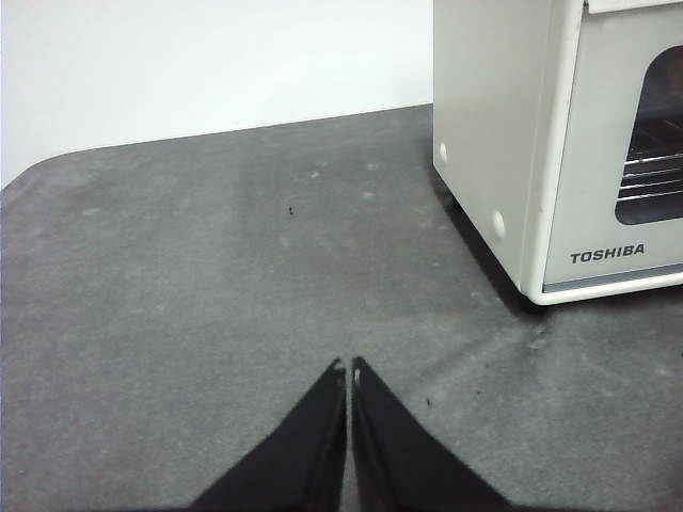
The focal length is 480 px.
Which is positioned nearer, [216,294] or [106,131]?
[216,294]

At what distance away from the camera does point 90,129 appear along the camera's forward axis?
2.200 ft

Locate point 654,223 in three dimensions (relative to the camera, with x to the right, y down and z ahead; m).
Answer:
(0.162, -0.018, 0.258)

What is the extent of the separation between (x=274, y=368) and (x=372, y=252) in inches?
5.45

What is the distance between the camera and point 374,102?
27.74 inches

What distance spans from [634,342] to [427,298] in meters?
0.125

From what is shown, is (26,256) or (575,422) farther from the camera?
(26,256)

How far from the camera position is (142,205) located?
513 mm

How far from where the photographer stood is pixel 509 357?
0.281 metres

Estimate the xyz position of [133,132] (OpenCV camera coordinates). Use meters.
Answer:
(-0.301, -0.173, 0.680)

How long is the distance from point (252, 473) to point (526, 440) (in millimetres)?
199

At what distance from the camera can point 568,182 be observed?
0.236 meters

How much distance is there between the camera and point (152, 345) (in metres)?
0.321

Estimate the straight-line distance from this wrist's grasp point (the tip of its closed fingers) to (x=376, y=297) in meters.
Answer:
0.210

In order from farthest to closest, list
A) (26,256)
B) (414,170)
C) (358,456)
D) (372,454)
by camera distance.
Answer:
1. (414,170)
2. (26,256)
3. (358,456)
4. (372,454)

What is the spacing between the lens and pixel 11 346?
33.4 cm

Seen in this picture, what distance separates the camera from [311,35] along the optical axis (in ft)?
2.113

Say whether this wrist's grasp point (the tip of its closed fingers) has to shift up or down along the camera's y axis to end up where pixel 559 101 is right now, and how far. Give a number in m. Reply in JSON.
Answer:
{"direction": "up", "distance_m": 0.095}

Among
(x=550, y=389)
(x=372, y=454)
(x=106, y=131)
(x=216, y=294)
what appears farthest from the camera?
(x=106, y=131)

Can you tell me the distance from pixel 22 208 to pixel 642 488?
0.607 m

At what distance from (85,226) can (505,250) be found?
40.4 cm

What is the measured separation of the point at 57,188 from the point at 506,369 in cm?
55.0

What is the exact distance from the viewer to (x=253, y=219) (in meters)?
0.462

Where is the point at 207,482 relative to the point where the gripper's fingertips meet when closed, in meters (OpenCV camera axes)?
(-0.068, 0.081, 0.100)

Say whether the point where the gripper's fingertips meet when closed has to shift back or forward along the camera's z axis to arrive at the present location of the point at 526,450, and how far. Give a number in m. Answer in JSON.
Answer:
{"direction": "forward", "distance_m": 0.098}

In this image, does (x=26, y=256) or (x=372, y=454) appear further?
(x=26, y=256)

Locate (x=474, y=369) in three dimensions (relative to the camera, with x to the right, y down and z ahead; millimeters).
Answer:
(71, 65, 277)
